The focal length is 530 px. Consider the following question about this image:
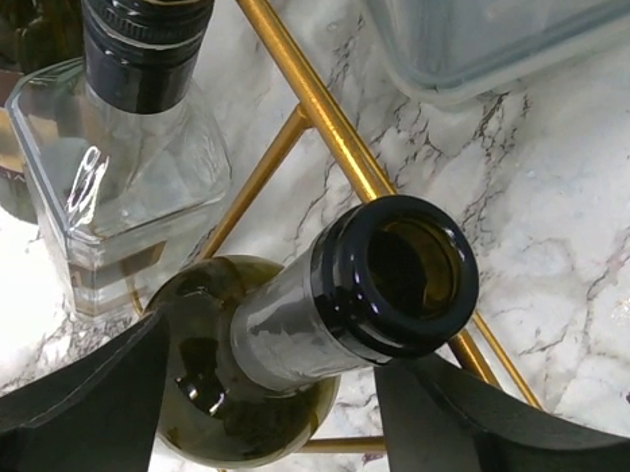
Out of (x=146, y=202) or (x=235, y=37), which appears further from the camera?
(x=235, y=37)

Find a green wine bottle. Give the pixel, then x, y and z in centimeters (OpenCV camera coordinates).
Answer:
(263, 363), at (-1.2, 3.1, 12.6)

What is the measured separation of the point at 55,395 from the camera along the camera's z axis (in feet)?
0.281

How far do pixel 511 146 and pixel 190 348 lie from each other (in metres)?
0.224

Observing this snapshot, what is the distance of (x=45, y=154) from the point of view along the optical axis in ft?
0.554

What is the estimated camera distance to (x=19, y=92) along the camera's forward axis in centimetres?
17.5

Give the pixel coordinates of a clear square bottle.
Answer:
[122,188]

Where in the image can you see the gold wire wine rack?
[317,113]

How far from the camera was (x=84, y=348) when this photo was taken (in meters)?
0.378

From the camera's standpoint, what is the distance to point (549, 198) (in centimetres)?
29.9

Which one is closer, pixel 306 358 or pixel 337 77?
pixel 306 358

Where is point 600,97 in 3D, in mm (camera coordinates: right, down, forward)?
(154, -74, 292)

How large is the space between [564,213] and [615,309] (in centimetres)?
5.9

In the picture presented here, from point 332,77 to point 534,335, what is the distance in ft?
0.633

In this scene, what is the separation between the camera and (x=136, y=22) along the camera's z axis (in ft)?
0.373

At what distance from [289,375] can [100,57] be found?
0.287 feet

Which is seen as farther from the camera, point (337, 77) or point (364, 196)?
point (337, 77)

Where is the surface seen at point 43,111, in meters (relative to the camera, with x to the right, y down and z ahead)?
(-0.087, -0.040, 0.168)

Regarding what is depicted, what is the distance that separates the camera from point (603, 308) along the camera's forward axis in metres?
0.293

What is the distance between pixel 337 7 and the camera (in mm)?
327
